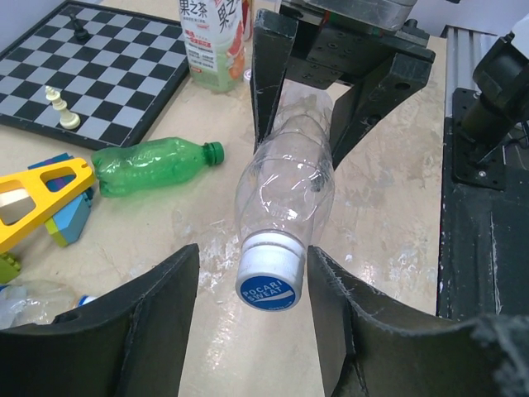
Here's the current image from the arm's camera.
Suppose one were moved onto the camera's line of sight to the other, both keeping their distances. Which of the white cap located at x=269, y=284 or the green bottle located at x=166, y=161 would be blocked?
A: the white cap B: the green bottle
B: the green bottle
Would an on-camera flash light the green cap located at x=213, y=150 more strongly than the white cap located at x=269, y=284?
A: yes B: no
B: no
Splitting the image with a vertical line between the green bottle located at x=166, y=161 and the white cap located at x=269, y=284, is the green bottle located at x=166, y=161 in the left or right part?
A: right B: left
B: left
After applying np.flipud to the image, which would appear higher, the green cap located at x=213, y=150 or the white cap located at x=269, y=284?
A: the green cap B: the white cap
B: the white cap
Relative to the green bottle located at x=166, y=161, is steering to the left a move toward or away from it?
A: away from B: toward
B: toward
